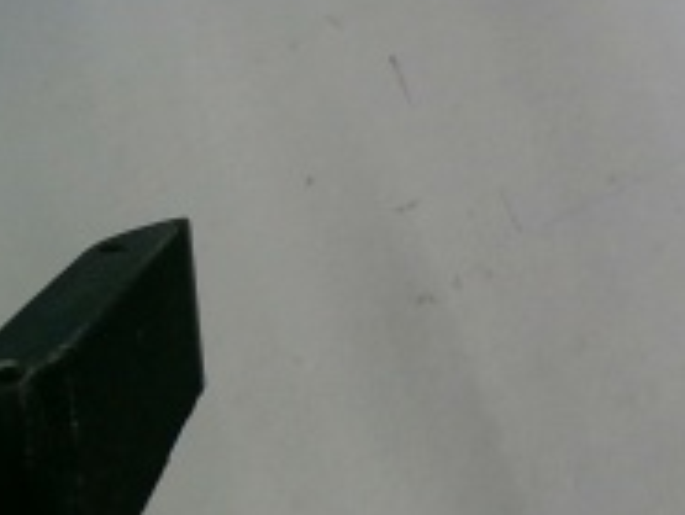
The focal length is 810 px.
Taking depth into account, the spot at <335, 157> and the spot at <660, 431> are 124 mm apart.
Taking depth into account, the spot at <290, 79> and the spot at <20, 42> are 80 mm apart.
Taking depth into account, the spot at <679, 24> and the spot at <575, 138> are 51 mm apart.
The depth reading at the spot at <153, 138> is 239 mm.
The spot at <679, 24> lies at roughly 241 mm from the camera.
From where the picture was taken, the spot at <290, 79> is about 240 mm away.
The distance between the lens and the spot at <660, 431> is 228 mm.
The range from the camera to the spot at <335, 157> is 237 mm.
